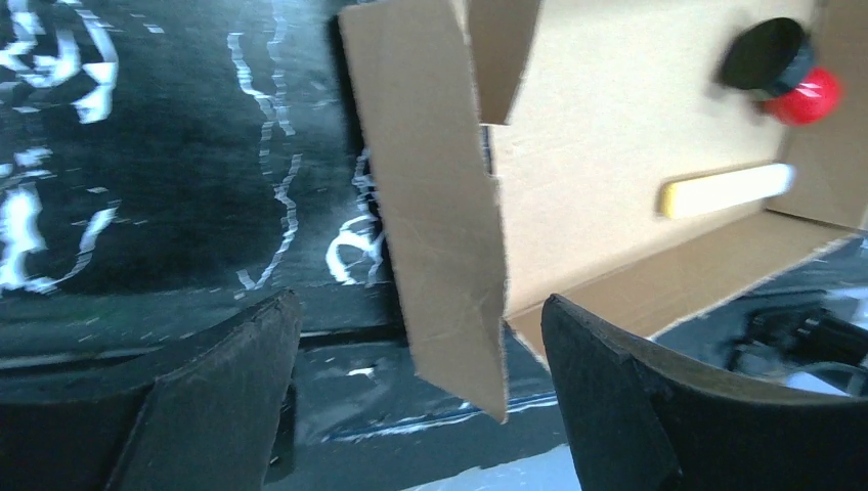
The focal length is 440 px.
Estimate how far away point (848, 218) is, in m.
0.31
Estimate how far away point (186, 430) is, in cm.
7.9
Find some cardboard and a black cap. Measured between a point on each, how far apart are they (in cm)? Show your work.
Cardboard: at (624, 120), depth ≈ 25.6 cm
Black cap: at (770, 60), depth ≈ 25.5 cm
Gap in the image plane ≈ 9.2 cm
Depth gap = 25.6 − 25.5 = 0.1 cm
Total distance = √(gap in the image plane² + depth gap²) = √(9.2² + 0.1²) = 9.2 cm
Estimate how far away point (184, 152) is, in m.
0.17
